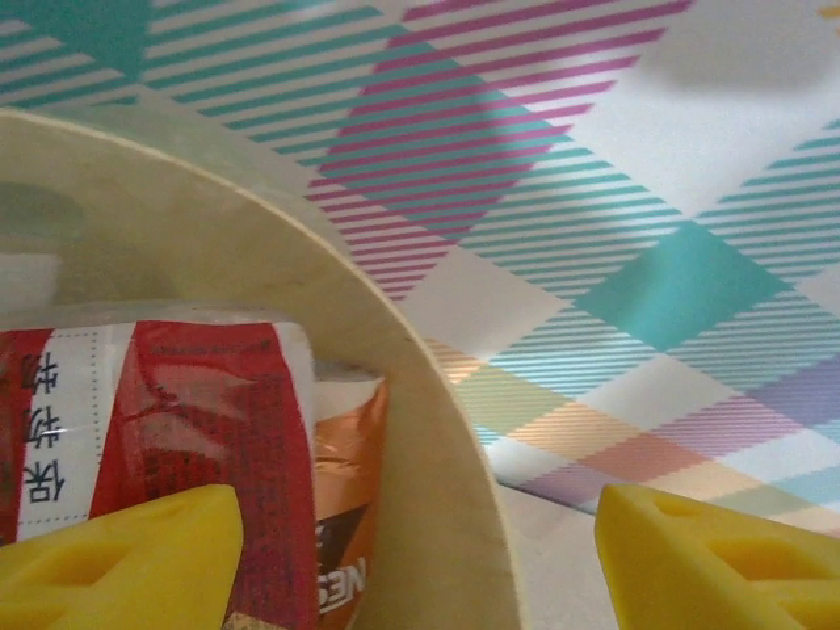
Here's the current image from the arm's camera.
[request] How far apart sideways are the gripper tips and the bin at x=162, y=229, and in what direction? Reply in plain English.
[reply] Probably 8.9 cm to the left.
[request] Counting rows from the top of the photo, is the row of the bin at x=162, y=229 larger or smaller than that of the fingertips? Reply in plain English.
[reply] The row number is smaller for the bin at x=162, y=229.
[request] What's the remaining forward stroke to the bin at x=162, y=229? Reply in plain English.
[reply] 10.8 cm.
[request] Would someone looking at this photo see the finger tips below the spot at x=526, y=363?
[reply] Yes.
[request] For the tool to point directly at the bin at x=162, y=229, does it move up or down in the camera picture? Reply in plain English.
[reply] Direction: up.
